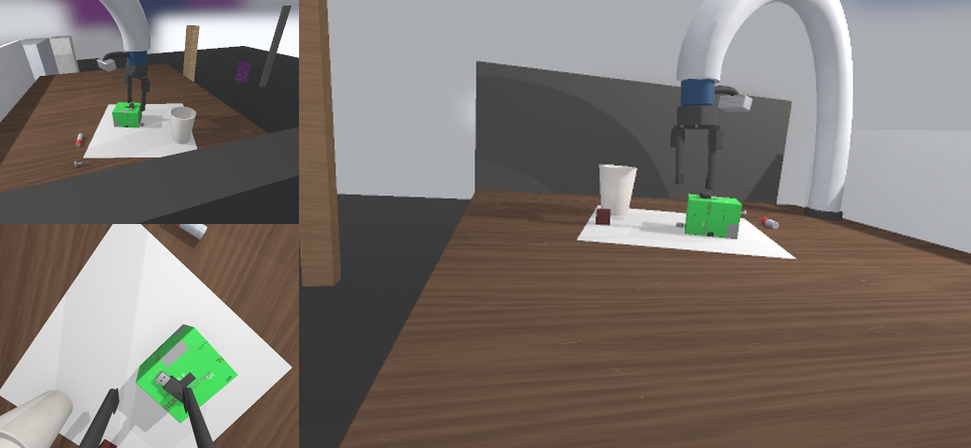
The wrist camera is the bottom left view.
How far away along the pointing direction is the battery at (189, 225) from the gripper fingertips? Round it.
About 8 cm along the axis.
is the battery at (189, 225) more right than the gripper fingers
Yes
